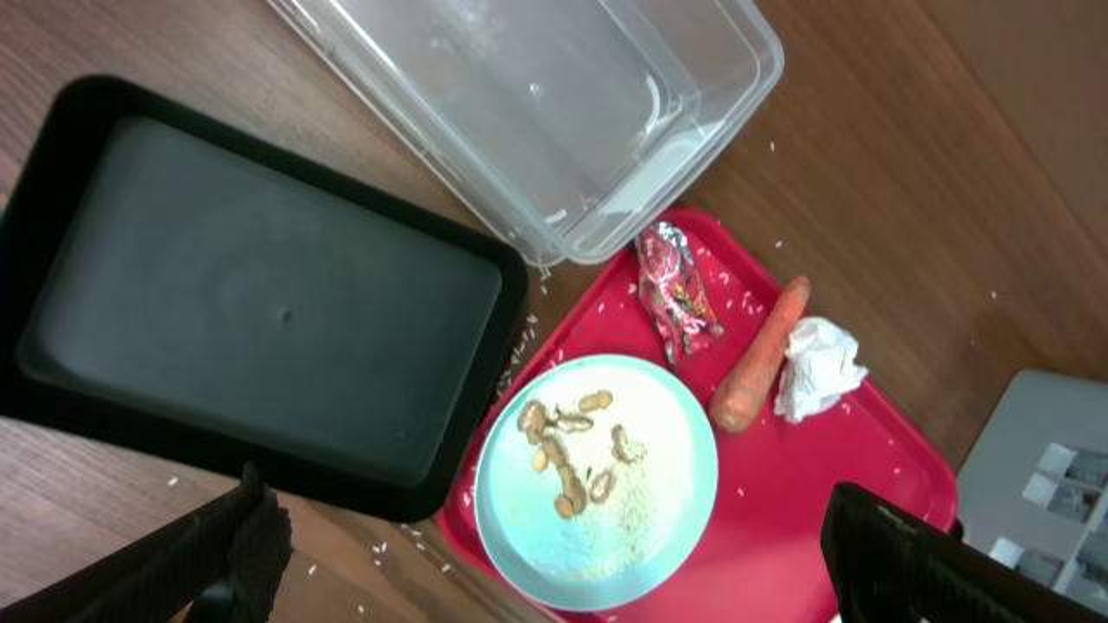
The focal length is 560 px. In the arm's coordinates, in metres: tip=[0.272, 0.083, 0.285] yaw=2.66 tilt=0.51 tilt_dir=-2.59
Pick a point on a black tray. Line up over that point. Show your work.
Black tray: at (255, 317)
Going straight down, the gripper lands at: (433, 350)
Error right in the image ≈ -0.110 m
Error up in the image ≈ 0.023 m
Image right, in the arm's axes = (cos(yaw), sin(yaw)) = (cos(2.66), sin(2.66)) = (-0.886, 0.463)
Image up, in the arm's axes = (-sin(yaw), cos(yaw)) = (-0.463, -0.886)
Move = error right × image right + error up × image up = -0.110 × (-0.886, 0.463) + 0.023 × (-0.463, -0.886) = (0.087, -0.071) m
Goal = tip + move = (0.272, 0.083) + (0.087, -0.071) = (0.359, 0.012) m
Length of the move = √(0.087² + (-0.071)²) = 0.112 m
Lined up before the move (within 0.02 m)? 0.112 ≥ 0.02, so no
